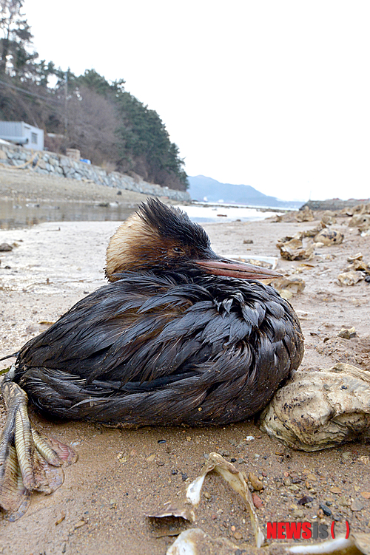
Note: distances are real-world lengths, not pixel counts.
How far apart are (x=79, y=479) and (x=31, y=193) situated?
82.6ft

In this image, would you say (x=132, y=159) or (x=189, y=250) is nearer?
(x=189, y=250)

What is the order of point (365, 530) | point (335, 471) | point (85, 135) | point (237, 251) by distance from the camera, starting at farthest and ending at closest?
point (85, 135)
point (237, 251)
point (335, 471)
point (365, 530)

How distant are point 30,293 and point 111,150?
52.8m

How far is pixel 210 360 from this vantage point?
1510mm

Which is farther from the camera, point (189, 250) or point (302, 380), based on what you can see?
point (189, 250)

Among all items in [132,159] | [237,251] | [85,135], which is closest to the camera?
[237,251]

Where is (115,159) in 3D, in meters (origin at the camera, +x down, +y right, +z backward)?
(-18.05, -10.66, -53.25)

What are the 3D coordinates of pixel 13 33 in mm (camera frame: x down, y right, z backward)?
(-27840, -19531, -39812)

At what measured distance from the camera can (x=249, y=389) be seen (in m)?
1.52

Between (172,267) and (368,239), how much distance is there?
6.50 m

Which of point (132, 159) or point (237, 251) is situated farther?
point (132, 159)

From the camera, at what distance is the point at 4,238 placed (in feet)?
26.3

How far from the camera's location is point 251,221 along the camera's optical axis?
18.8 meters

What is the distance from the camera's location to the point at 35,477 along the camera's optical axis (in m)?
1.38

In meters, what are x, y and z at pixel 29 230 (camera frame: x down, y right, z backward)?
(-1.30, -4.29, -9.62)

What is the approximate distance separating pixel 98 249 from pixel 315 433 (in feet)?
21.2

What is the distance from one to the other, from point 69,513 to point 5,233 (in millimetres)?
8716

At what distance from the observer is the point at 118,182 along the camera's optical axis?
158 ft

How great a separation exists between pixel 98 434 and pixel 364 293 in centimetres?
332

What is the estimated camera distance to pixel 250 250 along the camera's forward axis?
7312 mm

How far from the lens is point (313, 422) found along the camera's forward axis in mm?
1438

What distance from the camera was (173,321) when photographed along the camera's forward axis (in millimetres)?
1629
